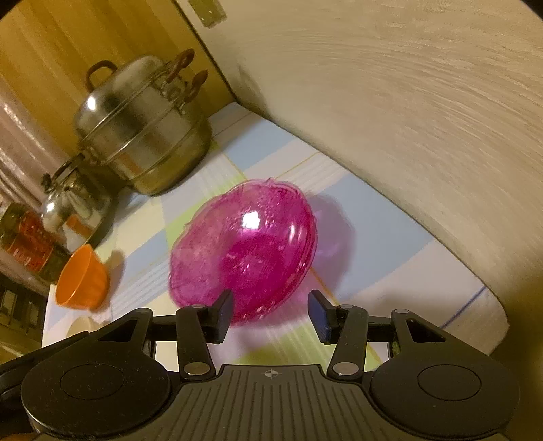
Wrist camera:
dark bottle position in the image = Dark bottle not visible.
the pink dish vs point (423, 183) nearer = Point (423, 183).
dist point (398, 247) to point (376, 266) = 0.032 m.
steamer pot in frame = Yes.
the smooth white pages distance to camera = No smooth white pages in view.
